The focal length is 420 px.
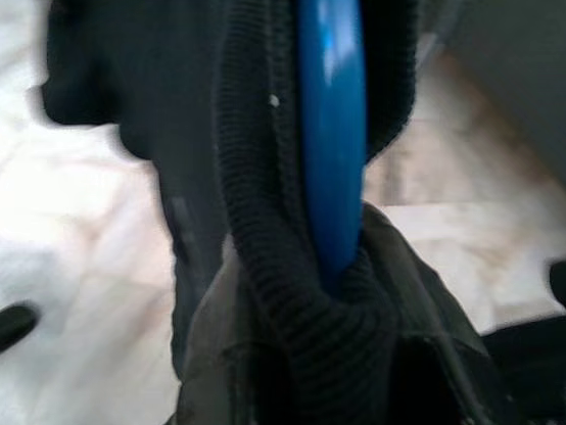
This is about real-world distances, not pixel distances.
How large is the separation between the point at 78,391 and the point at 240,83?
86.5 cm

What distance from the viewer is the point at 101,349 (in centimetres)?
80.3

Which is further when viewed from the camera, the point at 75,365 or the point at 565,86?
the point at 565,86

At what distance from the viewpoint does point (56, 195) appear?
92.8 centimetres

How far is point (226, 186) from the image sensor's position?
61mm

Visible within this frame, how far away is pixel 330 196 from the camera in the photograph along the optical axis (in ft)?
0.198

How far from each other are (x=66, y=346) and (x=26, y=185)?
383 millimetres

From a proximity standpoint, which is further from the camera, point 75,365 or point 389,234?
point 75,365

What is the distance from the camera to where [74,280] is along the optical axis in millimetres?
853

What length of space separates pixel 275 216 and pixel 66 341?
0.884 metres

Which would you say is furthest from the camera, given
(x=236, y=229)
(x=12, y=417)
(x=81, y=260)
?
(x=81, y=260)

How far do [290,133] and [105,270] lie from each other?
2.999ft

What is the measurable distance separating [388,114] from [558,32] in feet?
3.615

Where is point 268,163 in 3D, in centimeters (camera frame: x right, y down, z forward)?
(-0.2, -0.7, 6.2)

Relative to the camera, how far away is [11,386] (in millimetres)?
734

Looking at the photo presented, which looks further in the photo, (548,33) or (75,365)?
(548,33)

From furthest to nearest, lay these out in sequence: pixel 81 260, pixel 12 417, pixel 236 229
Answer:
pixel 81 260 > pixel 12 417 > pixel 236 229

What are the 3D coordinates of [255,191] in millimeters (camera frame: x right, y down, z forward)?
(-4, -3, 60)

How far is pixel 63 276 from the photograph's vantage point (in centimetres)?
85.1

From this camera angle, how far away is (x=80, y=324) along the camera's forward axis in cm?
81.6

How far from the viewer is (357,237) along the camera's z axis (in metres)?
0.064

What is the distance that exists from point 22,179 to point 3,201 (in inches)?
2.59

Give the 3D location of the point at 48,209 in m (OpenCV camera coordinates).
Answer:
(-0.522, -0.005, 0.907)
